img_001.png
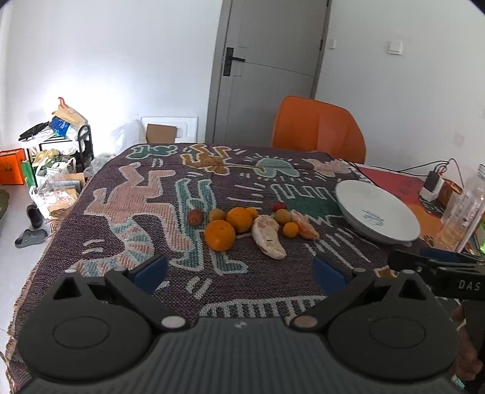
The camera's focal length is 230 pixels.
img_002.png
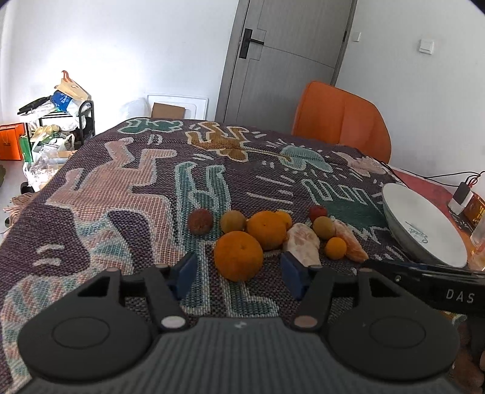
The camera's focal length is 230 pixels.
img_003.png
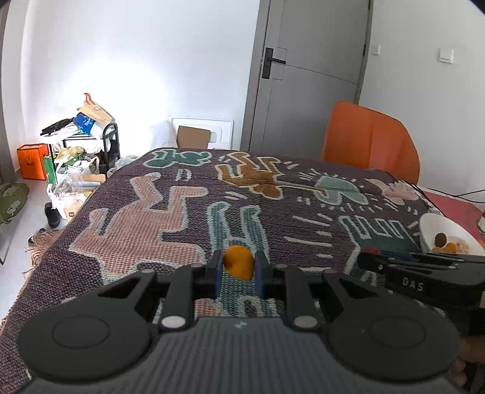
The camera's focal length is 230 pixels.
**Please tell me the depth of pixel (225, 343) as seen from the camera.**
5.1 cm

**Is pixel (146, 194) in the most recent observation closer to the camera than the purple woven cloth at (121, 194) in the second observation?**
No

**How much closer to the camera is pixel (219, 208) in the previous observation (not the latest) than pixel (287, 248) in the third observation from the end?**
6.7 cm

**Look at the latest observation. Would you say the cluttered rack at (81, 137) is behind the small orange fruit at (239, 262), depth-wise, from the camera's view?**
Yes

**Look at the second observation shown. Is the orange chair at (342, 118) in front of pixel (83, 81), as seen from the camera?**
Yes

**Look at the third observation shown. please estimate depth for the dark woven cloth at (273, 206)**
32.0 cm

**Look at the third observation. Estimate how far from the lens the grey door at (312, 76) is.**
142.5 cm

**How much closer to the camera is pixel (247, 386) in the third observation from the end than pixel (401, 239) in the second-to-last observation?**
21.5 cm

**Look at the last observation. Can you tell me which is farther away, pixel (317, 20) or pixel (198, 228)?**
Pixel (317, 20)

